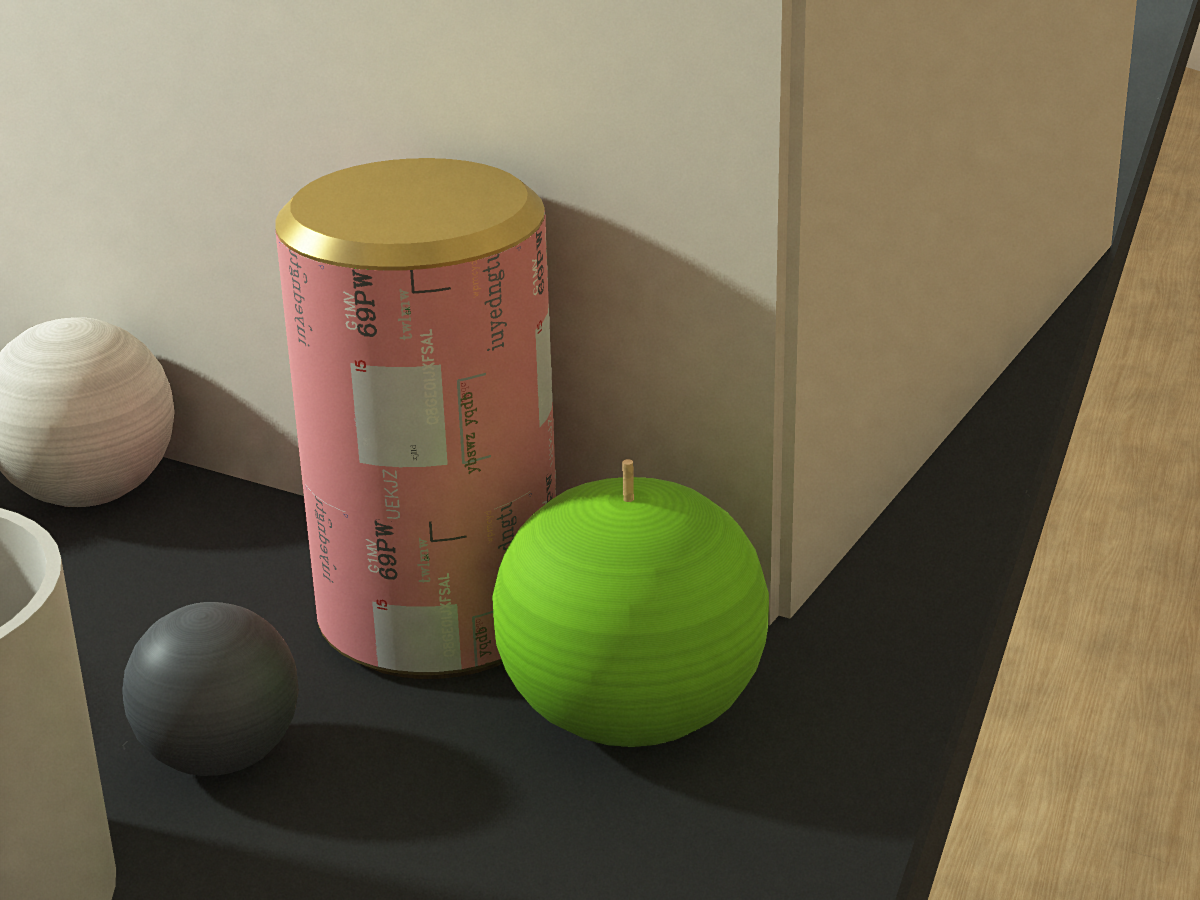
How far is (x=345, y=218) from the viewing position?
47.7 centimetres

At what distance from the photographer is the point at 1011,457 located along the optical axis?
0.62 meters

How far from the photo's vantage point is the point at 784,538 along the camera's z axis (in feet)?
1.74

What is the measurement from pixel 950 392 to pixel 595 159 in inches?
6.86

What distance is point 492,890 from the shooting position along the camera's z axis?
1.464 feet

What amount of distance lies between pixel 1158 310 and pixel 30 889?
89.01 inches

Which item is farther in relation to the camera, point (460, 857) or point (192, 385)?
point (192, 385)

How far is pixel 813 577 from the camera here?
54.9 centimetres

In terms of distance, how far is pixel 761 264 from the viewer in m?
0.49

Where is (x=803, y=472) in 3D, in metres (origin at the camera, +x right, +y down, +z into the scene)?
(0.054, 0.006, 0.525)

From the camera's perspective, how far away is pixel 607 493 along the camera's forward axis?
478 millimetres

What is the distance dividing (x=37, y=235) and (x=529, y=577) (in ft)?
0.78

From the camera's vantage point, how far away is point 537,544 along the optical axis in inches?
18.57

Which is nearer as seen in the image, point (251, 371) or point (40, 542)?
point (40, 542)

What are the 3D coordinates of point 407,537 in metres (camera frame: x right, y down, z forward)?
(-0.048, 0.022, 0.495)

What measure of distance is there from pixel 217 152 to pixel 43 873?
0.23m

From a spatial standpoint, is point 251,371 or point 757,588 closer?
point 757,588
